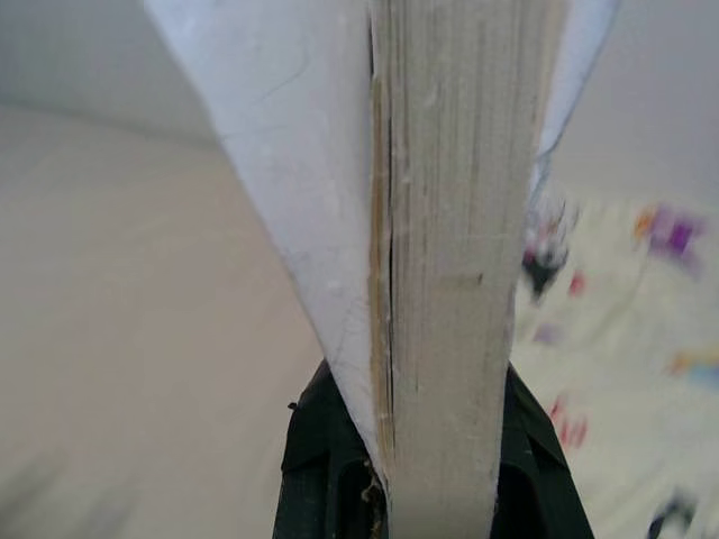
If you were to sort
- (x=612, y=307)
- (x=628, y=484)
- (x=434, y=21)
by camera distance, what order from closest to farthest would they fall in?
(x=434, y=21)
(x=628, y=484)
(x=612, y=307)

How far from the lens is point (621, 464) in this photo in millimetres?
328

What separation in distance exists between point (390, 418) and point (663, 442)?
0.377m

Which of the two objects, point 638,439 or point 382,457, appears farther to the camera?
point 638,439

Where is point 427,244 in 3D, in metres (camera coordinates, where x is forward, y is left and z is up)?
(0.060, -0.009, 0.003)

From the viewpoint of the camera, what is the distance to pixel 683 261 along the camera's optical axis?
65.4 centimetres

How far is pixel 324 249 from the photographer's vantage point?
0.064m

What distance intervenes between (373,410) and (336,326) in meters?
0.013

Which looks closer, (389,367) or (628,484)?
(389,367)

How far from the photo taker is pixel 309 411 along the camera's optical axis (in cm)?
7.6

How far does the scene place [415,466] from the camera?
0.064 meters

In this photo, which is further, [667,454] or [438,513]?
[667,454]

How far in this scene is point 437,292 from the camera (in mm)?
61

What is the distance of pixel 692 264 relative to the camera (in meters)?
0.648

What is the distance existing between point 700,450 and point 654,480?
53 mm

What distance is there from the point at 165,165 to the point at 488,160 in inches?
37.38

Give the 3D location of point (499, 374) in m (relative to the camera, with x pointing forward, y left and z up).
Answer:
(0.063, -0.019, -0.015)

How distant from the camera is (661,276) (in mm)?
631

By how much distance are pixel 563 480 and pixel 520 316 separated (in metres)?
0.502

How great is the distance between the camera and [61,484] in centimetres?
39.7

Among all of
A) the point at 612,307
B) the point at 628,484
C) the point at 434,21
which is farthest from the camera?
the point at 612,307

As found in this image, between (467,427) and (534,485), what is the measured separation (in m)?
0.012

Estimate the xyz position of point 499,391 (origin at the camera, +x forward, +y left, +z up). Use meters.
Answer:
(0.063, -0.020, -0.018)
